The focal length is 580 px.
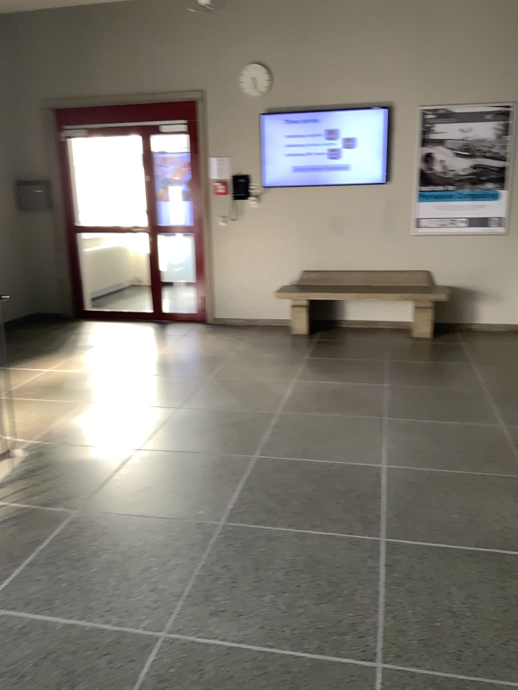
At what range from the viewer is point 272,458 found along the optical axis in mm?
3135

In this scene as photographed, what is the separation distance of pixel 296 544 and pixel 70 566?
90 cm

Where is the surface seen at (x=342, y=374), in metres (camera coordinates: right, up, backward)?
(0.65, -0.25, -4.55)

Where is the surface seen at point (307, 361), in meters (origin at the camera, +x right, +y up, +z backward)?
(0.41, -0.16, -4.95)

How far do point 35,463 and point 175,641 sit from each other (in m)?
1.65

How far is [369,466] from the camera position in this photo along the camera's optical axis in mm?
3012

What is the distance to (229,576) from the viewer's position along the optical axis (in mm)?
2162

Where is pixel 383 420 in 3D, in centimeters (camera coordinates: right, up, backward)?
(77, -49, -362)

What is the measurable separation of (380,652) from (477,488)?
1213 mm

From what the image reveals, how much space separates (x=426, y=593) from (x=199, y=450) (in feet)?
5.10

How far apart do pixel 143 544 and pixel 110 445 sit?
1.08 metres

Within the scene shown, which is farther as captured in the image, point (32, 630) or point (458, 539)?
point (458, 539)

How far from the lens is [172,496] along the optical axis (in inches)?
109

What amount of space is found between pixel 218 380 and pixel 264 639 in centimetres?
276

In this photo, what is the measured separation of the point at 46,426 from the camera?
367 cm

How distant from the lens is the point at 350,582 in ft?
6.92

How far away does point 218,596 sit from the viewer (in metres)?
2.06

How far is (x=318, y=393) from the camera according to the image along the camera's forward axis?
414 centimetres

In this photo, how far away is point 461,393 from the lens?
4.06m
